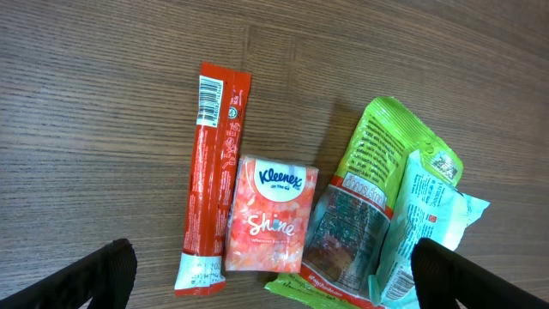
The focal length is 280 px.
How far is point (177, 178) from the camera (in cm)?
18.5
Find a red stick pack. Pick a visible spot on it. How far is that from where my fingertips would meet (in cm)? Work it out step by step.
Where the fingertips would meet: pixel (272, 253), depth ≈ 9.5 cm
Red stick pack: pixel (224, 90), depth ≈ 18.7 cm
Ahead = object depth - fingertip depth = 18.7 - 9.5 = 9.2 cm
Right of the fingertips ≈ -3.3 cm
Down from the fingertips ≈ -7.7 cm
Distance = √(ahead² + right² + down²) = √(9.2² + (-3.3)² + (-7.7)²) = 12.4 cm
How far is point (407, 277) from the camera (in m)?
0.202
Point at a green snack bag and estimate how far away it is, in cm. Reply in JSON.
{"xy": [349, 220], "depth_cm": 20.6}
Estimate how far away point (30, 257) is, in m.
0.159
